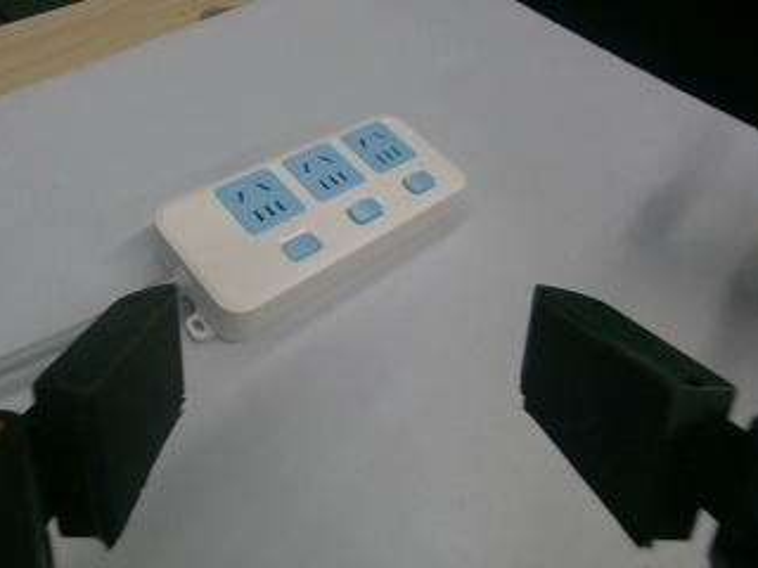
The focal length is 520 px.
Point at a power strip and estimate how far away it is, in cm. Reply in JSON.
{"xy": [268, 233], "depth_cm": 24.2}
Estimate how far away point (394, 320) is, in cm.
26.2
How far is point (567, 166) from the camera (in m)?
0.361
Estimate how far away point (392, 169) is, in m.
0.283
